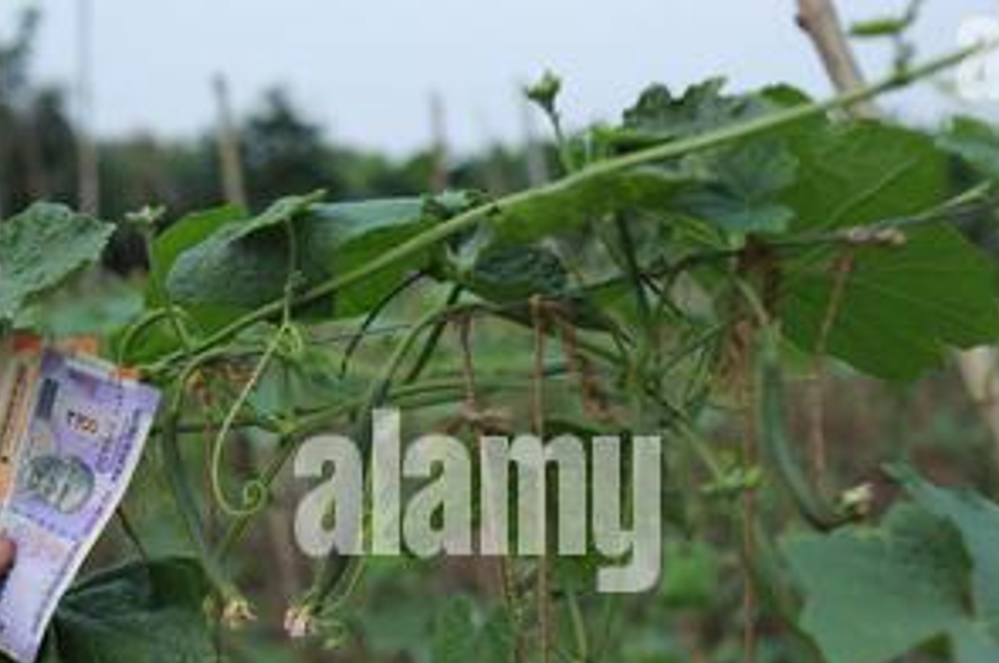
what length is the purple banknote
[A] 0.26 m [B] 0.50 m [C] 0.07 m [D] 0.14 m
[D] 0.14 m
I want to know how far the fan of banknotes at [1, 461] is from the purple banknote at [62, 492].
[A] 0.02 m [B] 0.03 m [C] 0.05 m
[B] 0.03 m
